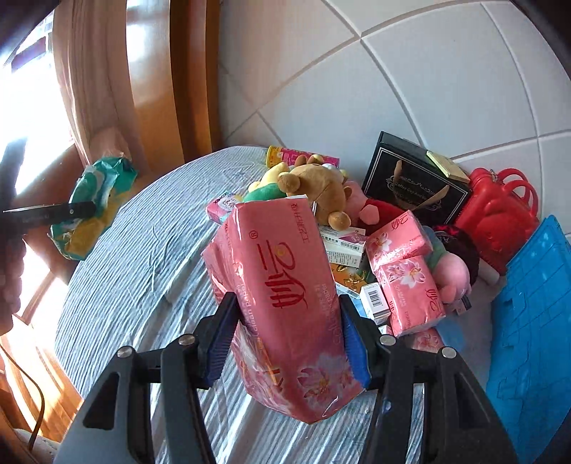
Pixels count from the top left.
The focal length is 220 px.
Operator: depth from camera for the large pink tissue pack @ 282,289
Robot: 3.9 inches
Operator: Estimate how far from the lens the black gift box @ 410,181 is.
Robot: 18.7 inches
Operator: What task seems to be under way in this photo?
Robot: Picking up a pink package
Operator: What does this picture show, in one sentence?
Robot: A black gripper holds a pink plastic-wrapped package above a striped bed where soft toys, boxes and other items are piled, while another gripper at the left holds a green and clear package.
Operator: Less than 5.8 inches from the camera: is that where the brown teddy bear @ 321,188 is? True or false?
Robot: False
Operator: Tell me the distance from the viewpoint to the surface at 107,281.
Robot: 14.3 inches
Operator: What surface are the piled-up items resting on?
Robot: A bed with a blue-and-white striped cover
